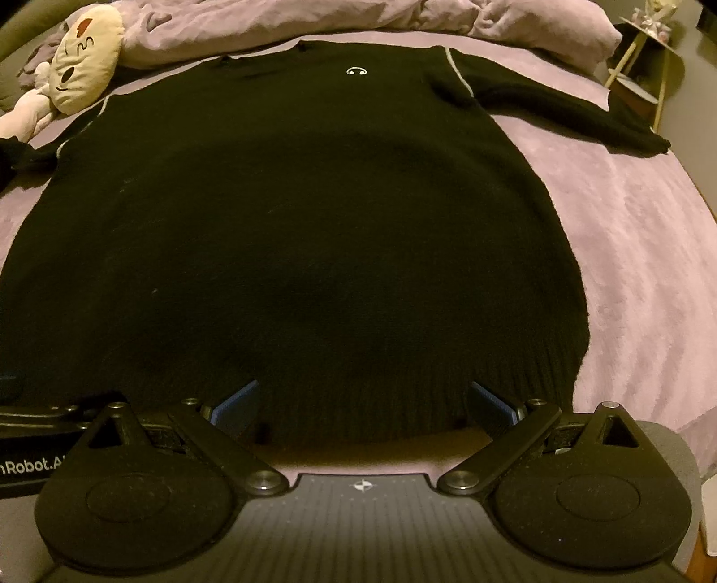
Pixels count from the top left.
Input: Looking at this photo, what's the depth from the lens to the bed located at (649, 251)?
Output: ~22.4 cm
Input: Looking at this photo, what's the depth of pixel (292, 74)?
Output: ~38.1 cm
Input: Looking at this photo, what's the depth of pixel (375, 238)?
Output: ~21.6 cm
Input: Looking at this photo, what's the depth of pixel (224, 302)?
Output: ~19.5 cm
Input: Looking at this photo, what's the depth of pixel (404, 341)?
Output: ~19.1 cm
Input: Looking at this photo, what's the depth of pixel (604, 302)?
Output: ~20.2 cm
